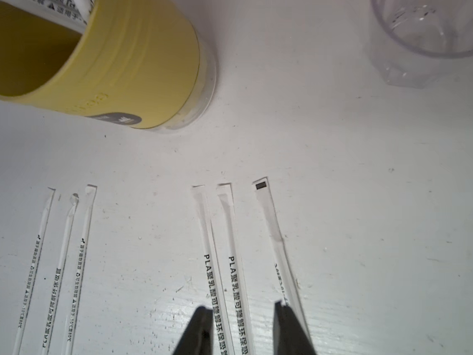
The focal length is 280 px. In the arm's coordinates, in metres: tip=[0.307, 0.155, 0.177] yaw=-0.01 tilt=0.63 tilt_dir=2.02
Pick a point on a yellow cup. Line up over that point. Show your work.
Yellow cup: at (137, 54)
Where the gripper would land: (299, 237)
Gap right in the picture ≈ -0.083 m
Gap up in the picture ≈ 0.117 m
Picture right, in the arm's axes = (cos(yaw), sin(yaw)) = (cos(-0.01), sin(-0.01)) = (1.000, -0.010)
Picture up, in the arm's axes = (-sin(yaw), cos(yaw)) = (0.010, 1.000)
Move = gap right · picture right + gap up · picture up = -0.083 · (1.000, -0.010) + 0.117 · (0.010, 1.000) = (-0.082, 0.118) m
Target = tip + move = (0.307, 0.155) + (-0.082, 0.118) = (0.225, 0.273) m
Distance to move = √((-0.082)² + 0.118²) = 0.144 m
Lined up before moving (within 0.02 m)? 0.144 ≥ 0.02, so no
